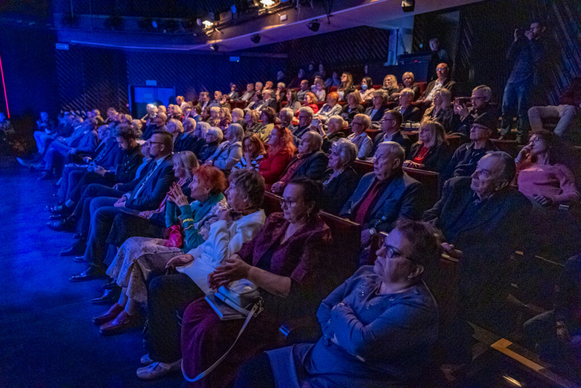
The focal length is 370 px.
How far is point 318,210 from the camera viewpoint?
1654 mm

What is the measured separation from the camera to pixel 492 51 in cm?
620

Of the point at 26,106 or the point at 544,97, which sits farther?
the point at 26,106

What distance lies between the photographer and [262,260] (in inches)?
65.4

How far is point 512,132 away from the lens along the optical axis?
169 inches

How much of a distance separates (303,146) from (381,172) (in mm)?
998

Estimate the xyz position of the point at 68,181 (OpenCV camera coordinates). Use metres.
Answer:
(-2.51, -0.14, 4.21)

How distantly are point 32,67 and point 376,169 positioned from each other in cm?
1033

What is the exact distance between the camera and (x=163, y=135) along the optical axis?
9.58ft

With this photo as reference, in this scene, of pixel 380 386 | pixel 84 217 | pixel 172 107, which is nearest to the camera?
pixel 380 386

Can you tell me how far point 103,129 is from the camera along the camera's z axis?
5.68 m

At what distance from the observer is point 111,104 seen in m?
10.7

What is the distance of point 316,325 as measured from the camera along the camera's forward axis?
4.91ft

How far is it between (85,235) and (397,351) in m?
2.92

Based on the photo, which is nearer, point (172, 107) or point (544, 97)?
point (544, 97)

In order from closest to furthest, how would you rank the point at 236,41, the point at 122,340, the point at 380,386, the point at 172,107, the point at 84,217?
the point at 380,386 < the point at 122,340 < the point at 84,217 < the point at 172,107 < the point at 236,41

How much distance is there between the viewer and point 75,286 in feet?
8.63

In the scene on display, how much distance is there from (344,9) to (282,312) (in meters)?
5.88

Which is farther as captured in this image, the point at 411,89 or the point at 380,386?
the point at 411,89

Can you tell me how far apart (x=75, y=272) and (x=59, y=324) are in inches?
29.2

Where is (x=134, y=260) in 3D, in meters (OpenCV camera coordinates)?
(-0.86, 0.37, 2.05)

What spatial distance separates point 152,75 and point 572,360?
11.6 m

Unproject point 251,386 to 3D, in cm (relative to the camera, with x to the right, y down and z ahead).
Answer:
(-13, 64, 125)
